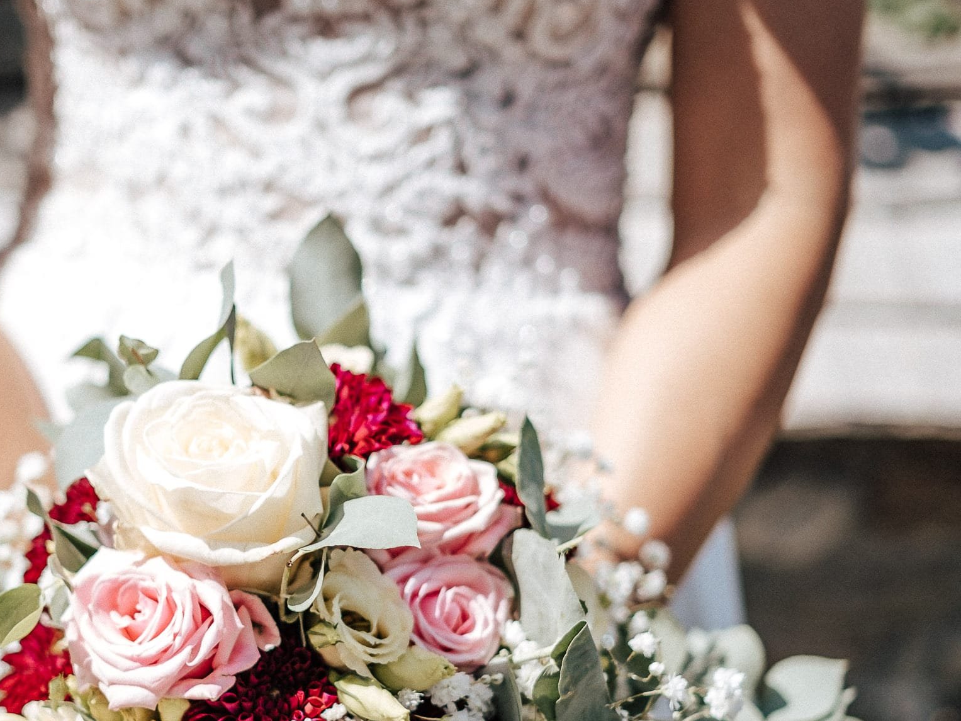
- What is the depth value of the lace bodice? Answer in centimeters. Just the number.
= 90.2
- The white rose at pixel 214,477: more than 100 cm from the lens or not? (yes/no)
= no
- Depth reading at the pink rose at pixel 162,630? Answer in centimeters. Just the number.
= 61.0
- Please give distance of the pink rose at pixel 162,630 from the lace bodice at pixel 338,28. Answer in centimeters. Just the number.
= 41.4
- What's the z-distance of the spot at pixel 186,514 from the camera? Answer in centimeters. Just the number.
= 61.9
